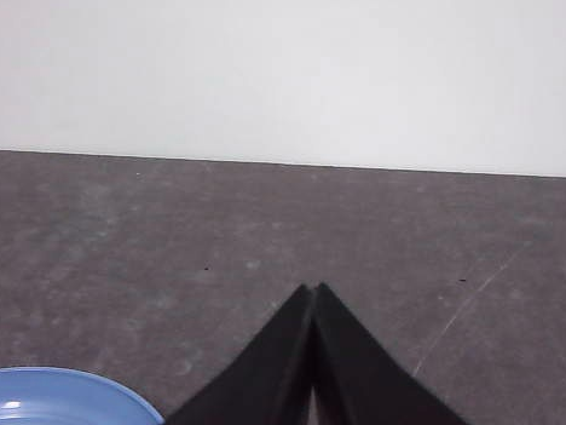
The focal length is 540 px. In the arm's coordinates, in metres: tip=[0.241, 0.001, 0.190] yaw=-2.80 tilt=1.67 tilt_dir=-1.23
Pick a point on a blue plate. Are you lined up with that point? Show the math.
Blue plate: pixel (24, 413)
Where the gripper would land if lowered vertically: below the image
Offset right in the image ≈ -0.158 m
Offset up in the image ≈ 0.145 m
Image right, in the arm's axes = (cos(yaw), sin(yaw)) = (cos(-2.80), sin(-2.80)) = (-0.942, -0.335)
Image up, in the arm's axes = (-sin(yaw), cos(yaw)) = (0.335, -0.942)
Move = offset right * image right + offset up * image up = -0.158 * (-0.942, -0.335) + 0.145 * (0.335, -0.942) = (0.197, -0.084) m
Goal = tip + move = (0.241, 0.001) + (0.197, -0.084) = (0.438, -0.083) m
Length of the move = sqrt(0.197^2 + (-0.084)^2) = 0.214 m
Lined up (within 0.02 m)? 0.214 >= 0.02, so no
